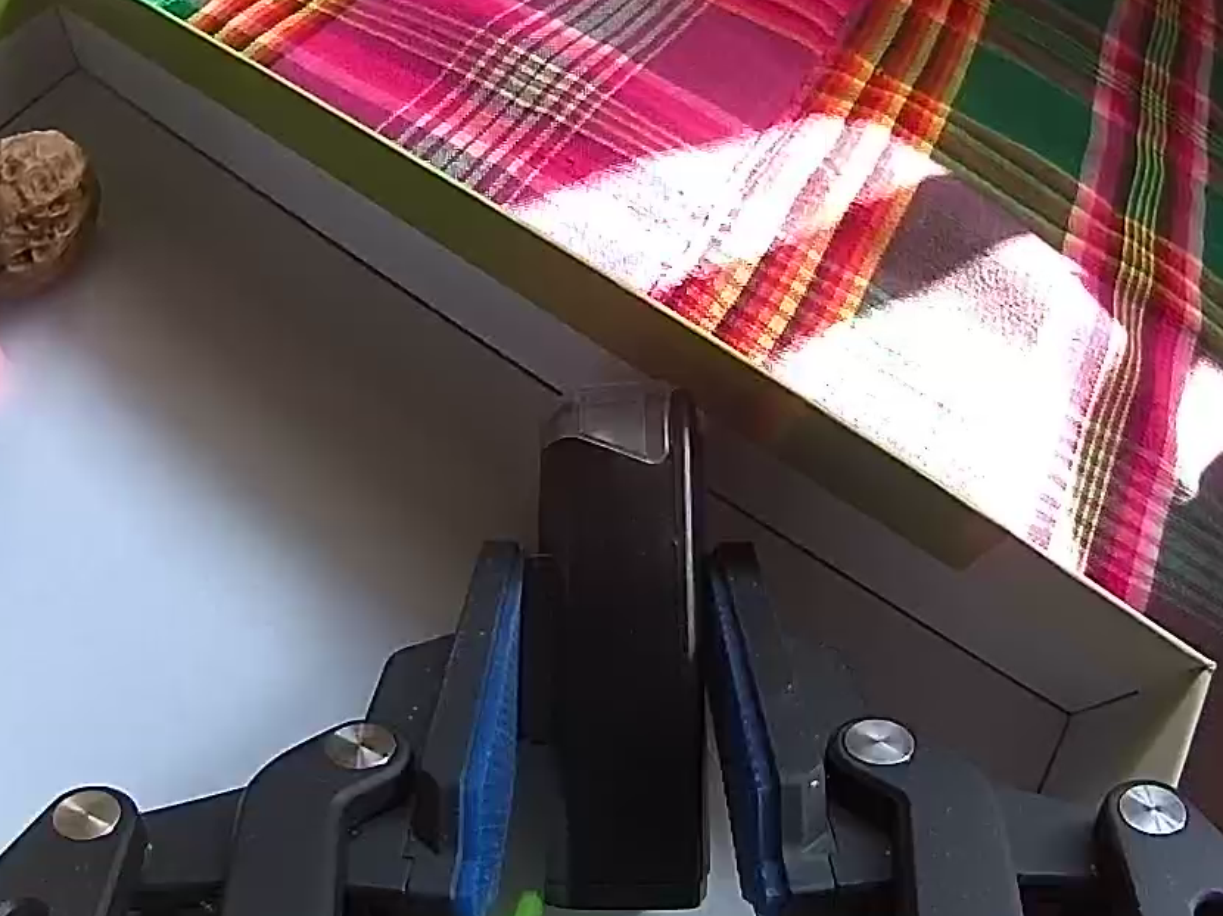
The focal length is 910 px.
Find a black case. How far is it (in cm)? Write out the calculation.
Location: (621, 654)
Edge pixels: (549, 648), (702, 647)
Span in pixels = sqrt((702 - 549)^2 + (648 - 647)^2) = 153 px
Physical span: about 1.8 cm
Distance from the camera = focal length * physical span / span in pixels = 910 * 1.8 / 153 = 10.7 cm
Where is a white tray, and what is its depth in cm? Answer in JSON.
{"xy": [260, 477], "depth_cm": 13.2}
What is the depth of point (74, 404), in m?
0.134
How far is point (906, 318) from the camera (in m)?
0.165
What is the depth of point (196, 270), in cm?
15.0
